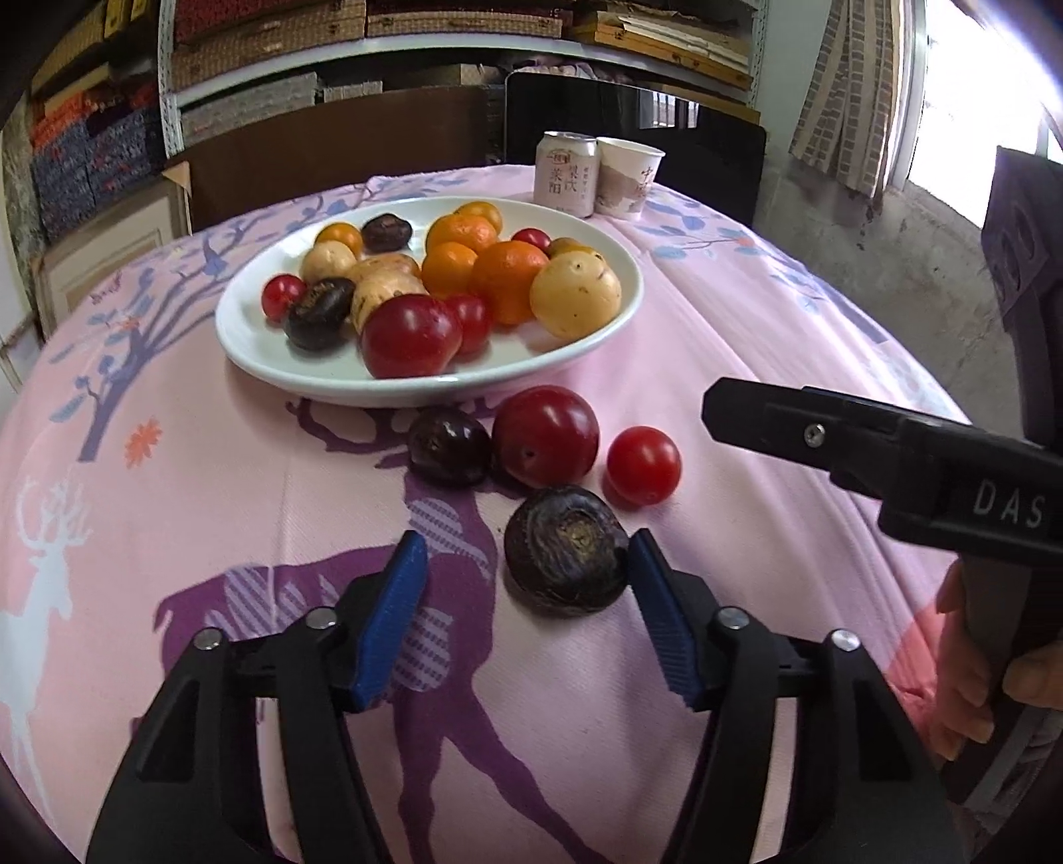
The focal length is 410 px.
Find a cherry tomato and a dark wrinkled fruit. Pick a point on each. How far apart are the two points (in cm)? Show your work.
Cherry tomato: pixel (644, 466), depth: about 14.2 cm
Dark wrinkled fruit: pixel (566, 544), depth: about 11.8 cm
Gap across the image: about 3.7 cm
Depth gap = 14.2 - 11.8 = 2.4 cm
Distance = sqrt(gap across the image^2 + depth gap^2) = sqrt(3.7^2 + 2.4^2) = 4.4 cm
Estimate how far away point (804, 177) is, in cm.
99.1
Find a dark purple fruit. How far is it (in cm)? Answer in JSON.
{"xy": [315, 319], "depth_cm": 17.5}
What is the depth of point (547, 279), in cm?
17.3
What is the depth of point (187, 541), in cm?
12.3
